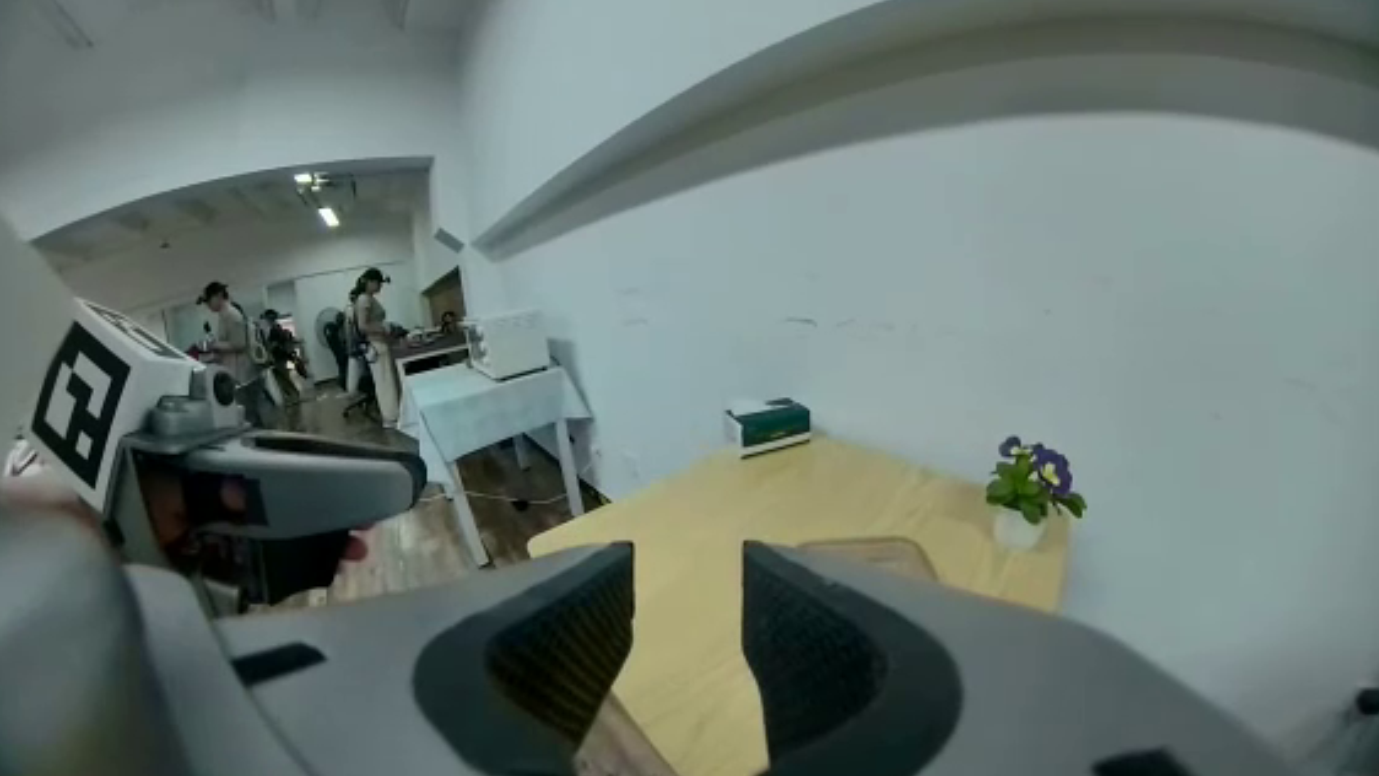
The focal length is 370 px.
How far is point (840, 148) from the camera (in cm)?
61.4
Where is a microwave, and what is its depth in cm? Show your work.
Pixel: (506, 347)
Endpoints: (502, 312), (512, 376)
Span in the image = √((512 − 502)² + (376 − 312)²) = 65 px
Physical span ≈ 25.5 cm
Distance from the camera = focal length × physical span ÷ span in the image = 370 × 25.5 ÷ 65 = 145.2 cm
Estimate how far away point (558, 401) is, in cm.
153.2
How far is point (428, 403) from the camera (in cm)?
118.0
